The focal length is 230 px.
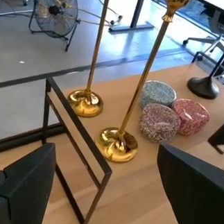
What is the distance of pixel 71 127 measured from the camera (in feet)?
1.120

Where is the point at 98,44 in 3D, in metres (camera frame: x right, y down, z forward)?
(-0.021, -0.097, 0.322)

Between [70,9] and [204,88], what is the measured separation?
2.076 meters

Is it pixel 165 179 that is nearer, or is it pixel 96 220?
pixel 165 179

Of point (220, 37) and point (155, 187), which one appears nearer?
point (155, 187)

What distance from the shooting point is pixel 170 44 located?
305.7 cm

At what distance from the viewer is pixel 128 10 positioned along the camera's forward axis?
336.6cm

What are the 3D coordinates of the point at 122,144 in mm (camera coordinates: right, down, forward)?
(15, 49, 345)

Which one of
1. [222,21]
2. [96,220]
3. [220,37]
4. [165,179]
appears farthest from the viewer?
[220,37]

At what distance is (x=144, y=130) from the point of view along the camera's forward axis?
36.4cm

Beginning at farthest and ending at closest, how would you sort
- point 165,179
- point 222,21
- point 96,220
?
point 222,21, point 96,220, point 165,179

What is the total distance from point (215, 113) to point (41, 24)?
2.380 meters

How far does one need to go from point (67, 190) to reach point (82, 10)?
10.371ft

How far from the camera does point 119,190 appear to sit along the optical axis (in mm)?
461

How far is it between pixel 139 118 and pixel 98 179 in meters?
0.148

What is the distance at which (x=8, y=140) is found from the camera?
459 mm

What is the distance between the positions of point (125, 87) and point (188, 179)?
394 mm

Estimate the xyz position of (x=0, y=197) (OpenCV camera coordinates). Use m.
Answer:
(-0.029, 0.022, 0.054)

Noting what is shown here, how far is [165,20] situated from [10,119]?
1.562 metres

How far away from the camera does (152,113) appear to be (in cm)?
36.4

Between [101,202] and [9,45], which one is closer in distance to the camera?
[101,202]

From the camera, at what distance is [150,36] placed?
3106mm

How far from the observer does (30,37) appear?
241.3 centimetres
